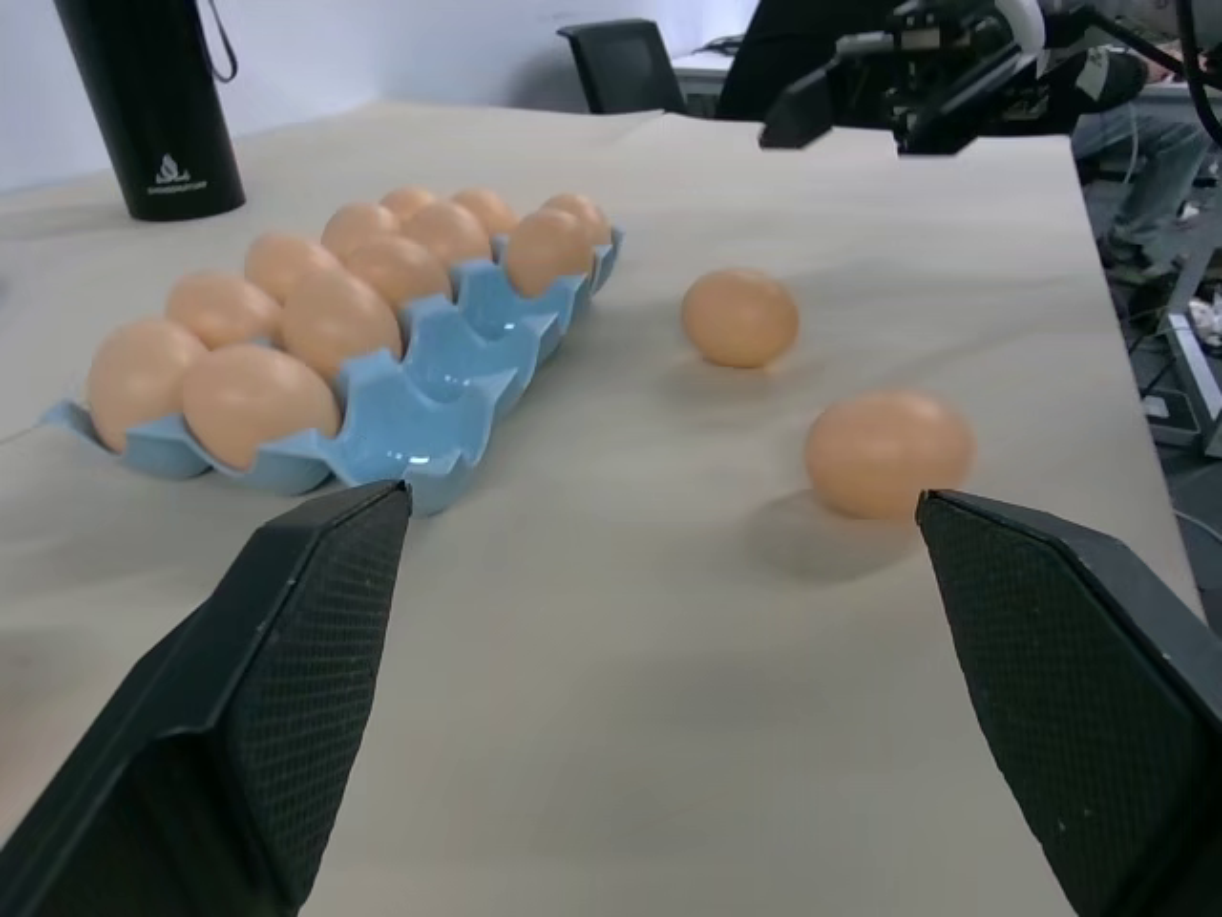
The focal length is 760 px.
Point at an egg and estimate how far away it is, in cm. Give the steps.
Location: (252, 396)
Endpoints: (188, 427), (318, 376)
Span in the image = sqrt((318 - 188)^2 + (427 - 376)^2) = 140 px
True span: about 4.0 cm
Depth = focal length * true span / span in the image = 760 * 4.0 / 140 = 21.7 cm
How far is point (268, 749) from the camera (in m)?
0.06
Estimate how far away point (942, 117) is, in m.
0.30
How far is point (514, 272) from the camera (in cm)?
33.2
